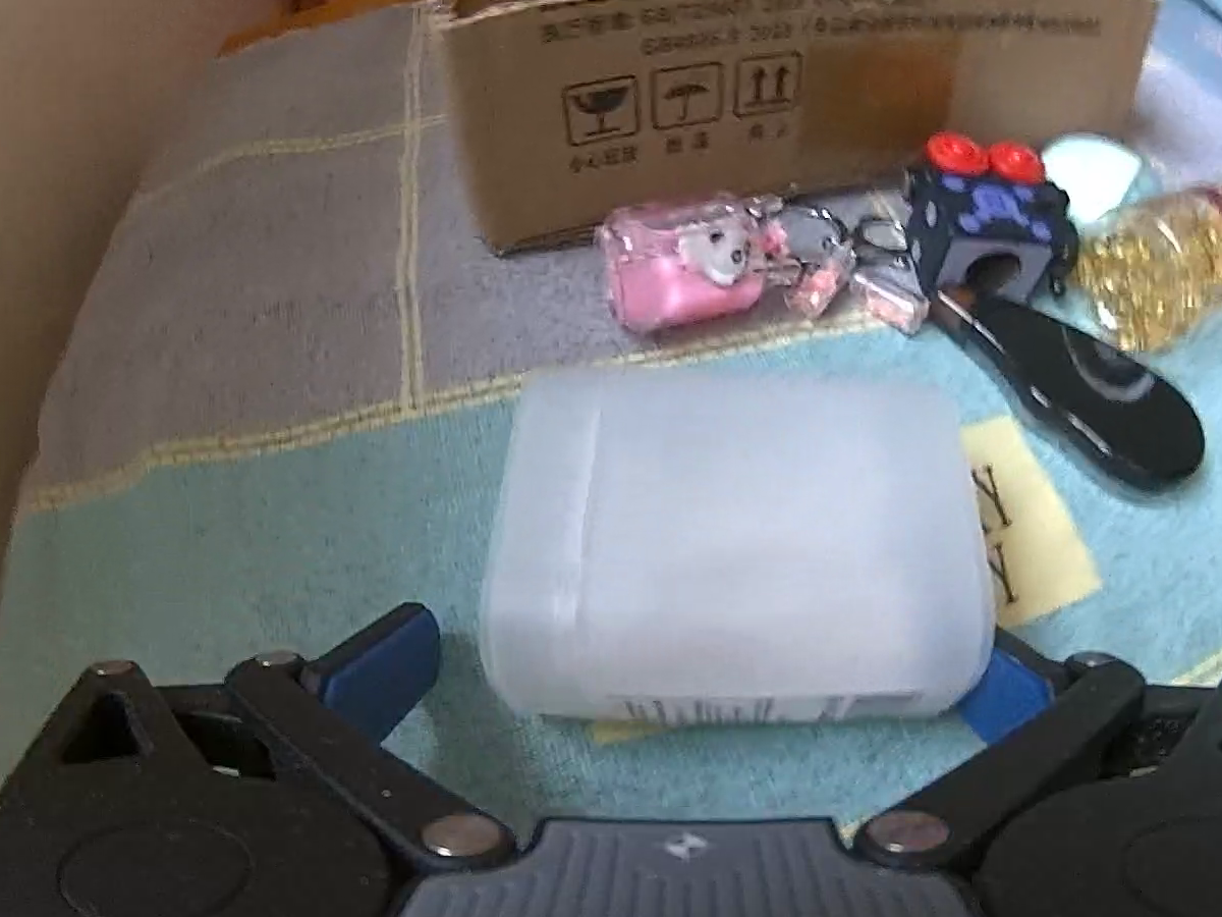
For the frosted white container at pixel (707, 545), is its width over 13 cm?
No

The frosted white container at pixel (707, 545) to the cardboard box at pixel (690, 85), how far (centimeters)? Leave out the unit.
13.4

